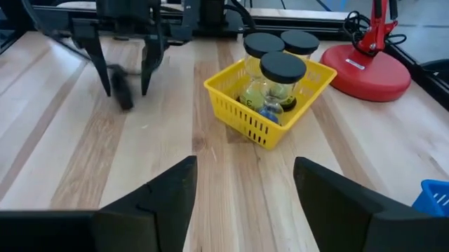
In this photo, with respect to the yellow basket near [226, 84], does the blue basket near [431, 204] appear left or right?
Right.

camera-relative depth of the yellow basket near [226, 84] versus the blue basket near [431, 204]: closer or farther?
Farther.

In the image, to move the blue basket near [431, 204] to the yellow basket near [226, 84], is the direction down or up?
Up.

